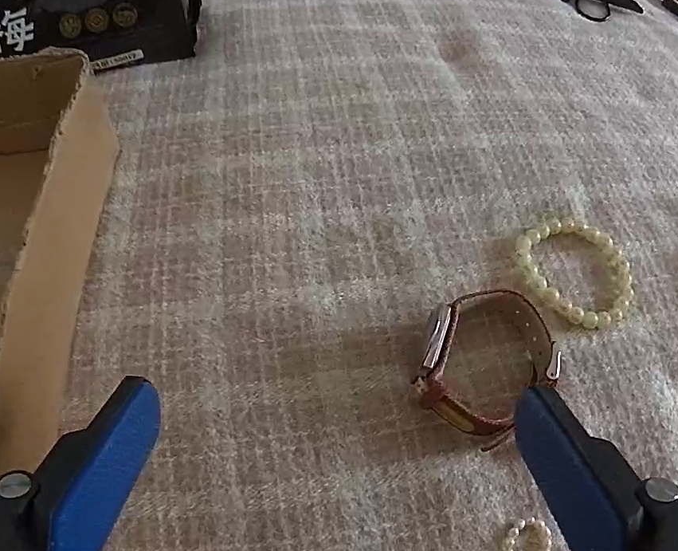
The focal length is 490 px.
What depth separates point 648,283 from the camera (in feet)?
0.692

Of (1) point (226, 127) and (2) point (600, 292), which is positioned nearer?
(2) point (600, 292)

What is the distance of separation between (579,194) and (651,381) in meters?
0.106

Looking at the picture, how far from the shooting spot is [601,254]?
0.713ft

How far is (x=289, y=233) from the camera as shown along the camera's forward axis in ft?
0.712

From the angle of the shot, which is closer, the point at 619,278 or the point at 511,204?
the point at 619,278

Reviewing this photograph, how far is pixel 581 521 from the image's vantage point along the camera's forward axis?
74 millimetres

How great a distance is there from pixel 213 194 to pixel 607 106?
25.6 centimetres

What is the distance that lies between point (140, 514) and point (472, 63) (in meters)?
0.308

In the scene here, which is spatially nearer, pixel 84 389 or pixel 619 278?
pixel 84 389

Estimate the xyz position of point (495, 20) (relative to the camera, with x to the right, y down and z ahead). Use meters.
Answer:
(0.121, -0.193, 0.325)

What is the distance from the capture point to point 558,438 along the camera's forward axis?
0.287ft

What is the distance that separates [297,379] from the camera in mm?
183

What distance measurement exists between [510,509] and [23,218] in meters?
0.253

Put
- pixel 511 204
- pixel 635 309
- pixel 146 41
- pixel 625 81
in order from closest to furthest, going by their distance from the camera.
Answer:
pixel 635 309 → pixel 511 204 → pixel 146 41 → pixel 625 81

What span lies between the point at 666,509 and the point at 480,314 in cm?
14.0

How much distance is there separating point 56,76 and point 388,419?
0.215 meters

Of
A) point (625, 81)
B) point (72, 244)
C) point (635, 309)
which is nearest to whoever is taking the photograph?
point (72, 244)

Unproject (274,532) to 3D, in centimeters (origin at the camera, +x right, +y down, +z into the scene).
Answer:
(-2.2, 9.0, 15.4)

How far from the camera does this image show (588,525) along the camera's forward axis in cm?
7.2

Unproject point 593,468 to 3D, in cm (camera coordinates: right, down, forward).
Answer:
(4.6, 3.5, 7.6)

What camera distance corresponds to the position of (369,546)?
0.153 meters

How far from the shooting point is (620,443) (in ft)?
0.565
